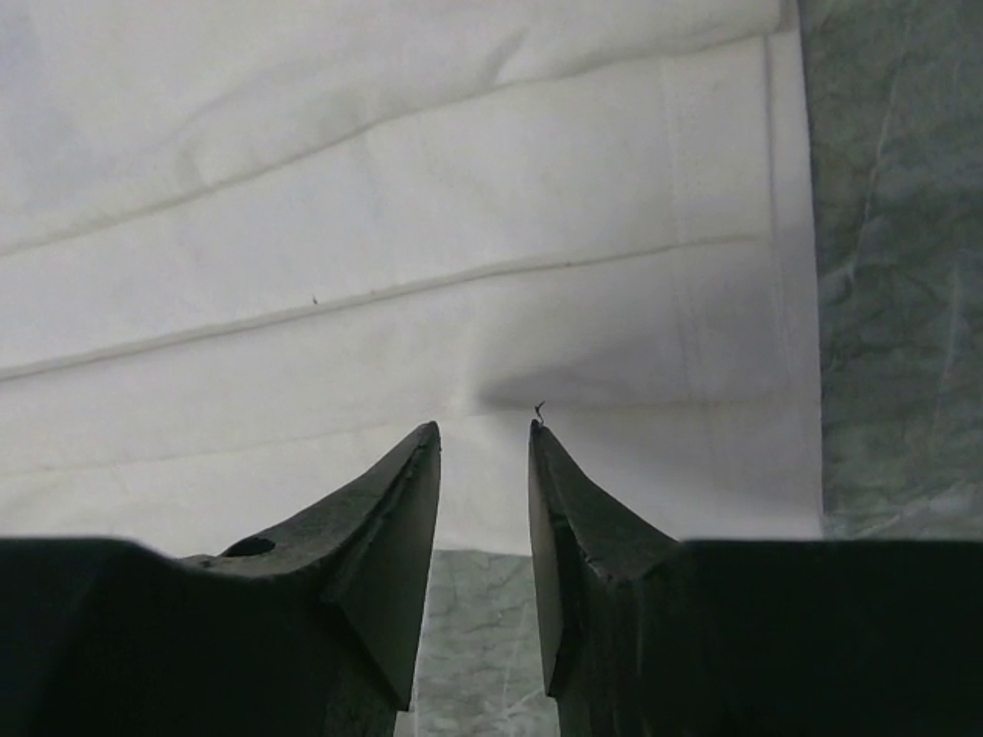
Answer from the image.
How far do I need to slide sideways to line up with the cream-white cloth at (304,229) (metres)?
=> left by 0.051 m
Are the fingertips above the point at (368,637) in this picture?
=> yes
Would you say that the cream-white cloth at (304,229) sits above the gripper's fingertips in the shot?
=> yes
